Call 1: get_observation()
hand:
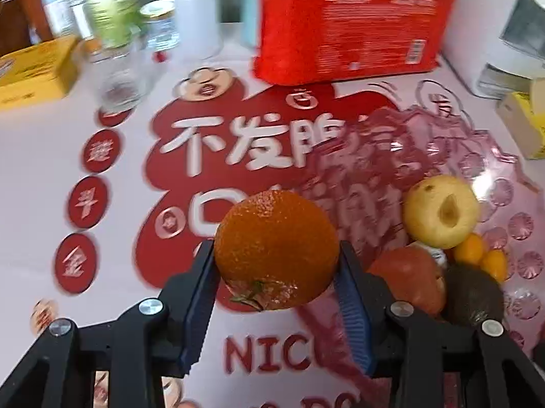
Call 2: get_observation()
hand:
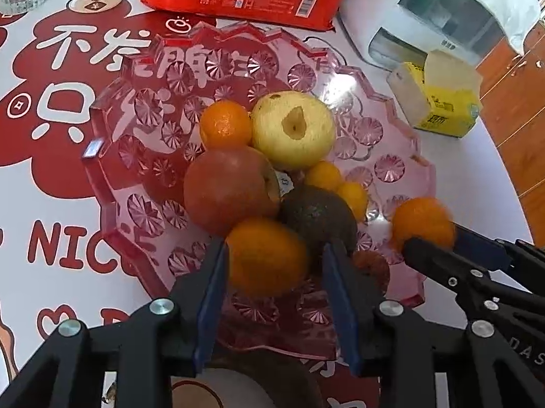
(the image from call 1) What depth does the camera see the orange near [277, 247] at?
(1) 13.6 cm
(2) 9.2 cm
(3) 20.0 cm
(2)
